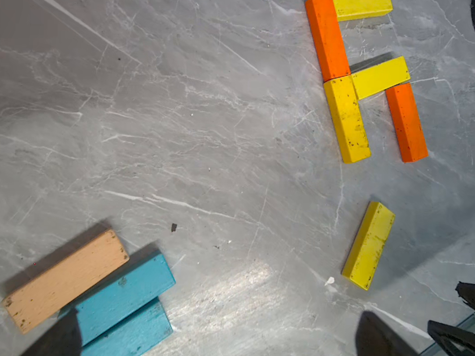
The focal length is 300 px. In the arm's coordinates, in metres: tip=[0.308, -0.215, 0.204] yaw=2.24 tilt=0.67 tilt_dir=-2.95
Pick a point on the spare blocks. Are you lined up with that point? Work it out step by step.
Spare blocks: at (66, 281)
Spot straight below the gripper: (149, 243)
Gap right in the image ~ -0.064 m
Gap up in the image ~ -0.022 m
Image right, in the arm's axes = (cos(yaw), sin(yaw)) = (cos(2.24), sin(2.24)) = (-0.620, 0.784)
Image up, in the arm's axes = (-sin(yaw), cos(yaw)) = (-0.784, -0.620)
Move = gap right * image right + gap up * image up = -0.064 * (-0.620, 0.784) + (-0.022) * (-0.784, -0.620) = (0.057, -0.037) m
Goal = tip + move = (0.308, -0.215) + (0.057, -0.037) = (0.365, -0.252) m
Length of the move = sqrt(0.057**2 + (-0.037)**2) = 0.068 m
Lined up (within 0.02 m)? 0.068 >= 0.02, so no
